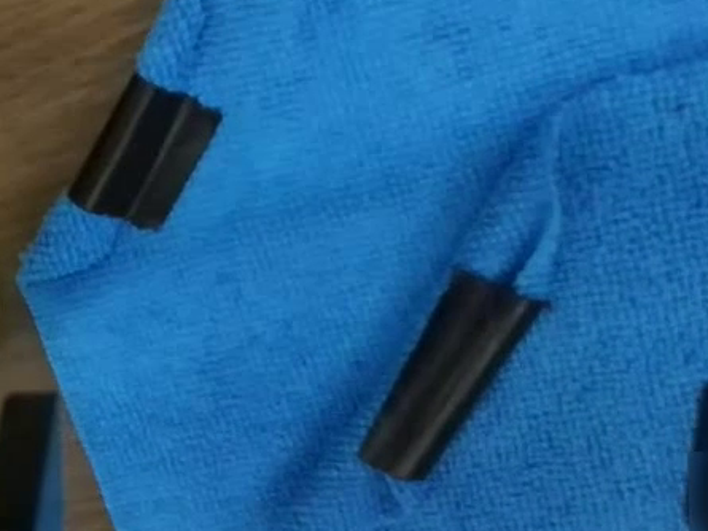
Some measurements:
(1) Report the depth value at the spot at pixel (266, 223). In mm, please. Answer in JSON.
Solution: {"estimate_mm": 248}
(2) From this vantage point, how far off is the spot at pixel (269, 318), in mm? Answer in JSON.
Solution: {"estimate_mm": 253}
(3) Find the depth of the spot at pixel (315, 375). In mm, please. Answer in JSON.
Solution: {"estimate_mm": 256}
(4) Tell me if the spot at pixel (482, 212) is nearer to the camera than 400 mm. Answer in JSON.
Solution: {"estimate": true}
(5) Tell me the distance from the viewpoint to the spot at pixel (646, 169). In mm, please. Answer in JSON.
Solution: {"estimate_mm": 236}
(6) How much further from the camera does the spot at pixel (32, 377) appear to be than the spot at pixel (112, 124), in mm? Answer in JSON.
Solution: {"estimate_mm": 36}
